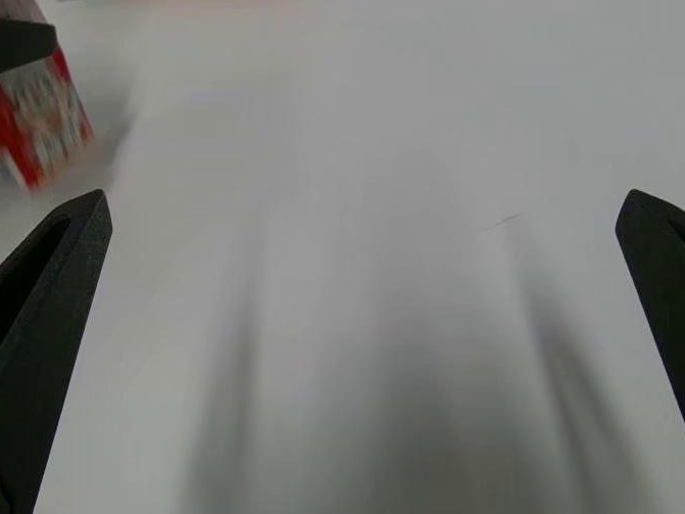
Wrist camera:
The spot at pixel (201, 15) and the spot at pixel (246, 187) differ in depth, and the closer of them is the spot at pixel (246, 187).
Measured from the camera, the spot at pixel (386, 314) is 9.1 inches away.
From the milk near (29, 108) to the spot at pixel (387, 204) it is 5.9 inches.
The distance of the spot at pixel (386, 314) from the spot at pixel (246, 187) is about 3.7 inches.
Measured point to point, the spot at pixel (574, 504) and the spot at pixel (262, 353) are 4.1 inches apart.
